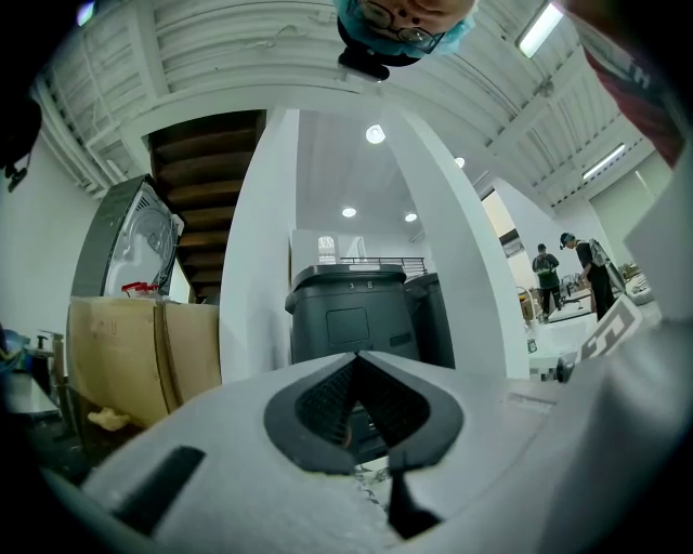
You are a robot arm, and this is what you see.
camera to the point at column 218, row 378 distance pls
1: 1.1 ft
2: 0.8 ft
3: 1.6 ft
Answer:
1
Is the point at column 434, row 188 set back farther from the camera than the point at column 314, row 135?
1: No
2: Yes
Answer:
1
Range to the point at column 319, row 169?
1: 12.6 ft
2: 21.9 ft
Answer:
1
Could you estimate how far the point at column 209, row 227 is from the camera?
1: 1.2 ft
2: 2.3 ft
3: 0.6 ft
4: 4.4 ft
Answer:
4
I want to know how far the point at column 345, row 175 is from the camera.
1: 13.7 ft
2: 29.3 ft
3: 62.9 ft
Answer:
1
